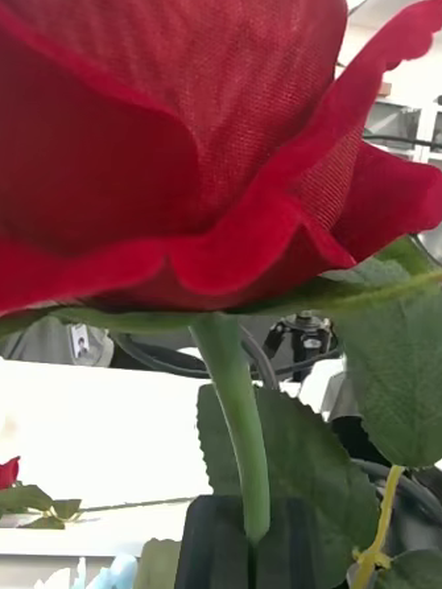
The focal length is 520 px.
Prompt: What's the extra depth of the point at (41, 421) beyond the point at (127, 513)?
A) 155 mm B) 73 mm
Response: A)

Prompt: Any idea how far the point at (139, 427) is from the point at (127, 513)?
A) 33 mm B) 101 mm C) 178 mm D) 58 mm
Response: C)

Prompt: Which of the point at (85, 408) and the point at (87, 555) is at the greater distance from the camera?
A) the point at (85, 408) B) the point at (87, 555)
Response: A)

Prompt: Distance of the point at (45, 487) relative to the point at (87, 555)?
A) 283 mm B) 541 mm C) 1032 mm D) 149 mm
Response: D)

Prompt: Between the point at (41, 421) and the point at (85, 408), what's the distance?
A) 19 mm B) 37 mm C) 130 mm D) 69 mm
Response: D)

